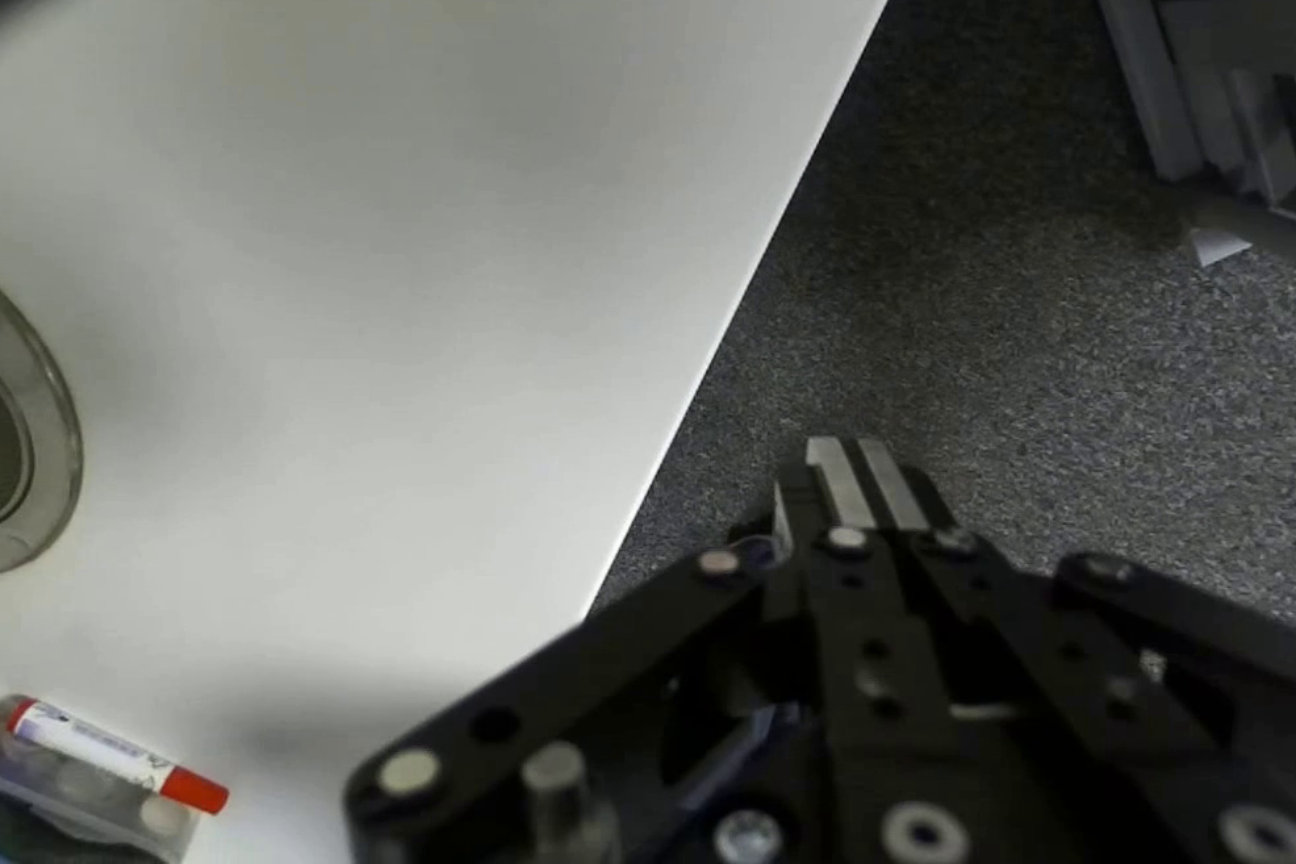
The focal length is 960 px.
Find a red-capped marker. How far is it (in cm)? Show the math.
Position in the image: (38, 721)
Opposite edges: (11, 711), (226, 800)
Size in pixels = sqrt((226 - 11)^2 + (800 - 711)^2) = 233 px
True size: about 13.5 cm
Distance = focal length * true size / size in pixels = 960 * 13.5 / 233 = 55.6 cm
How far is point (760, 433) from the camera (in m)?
1.51
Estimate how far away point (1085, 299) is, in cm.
140.7
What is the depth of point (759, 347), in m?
1.46
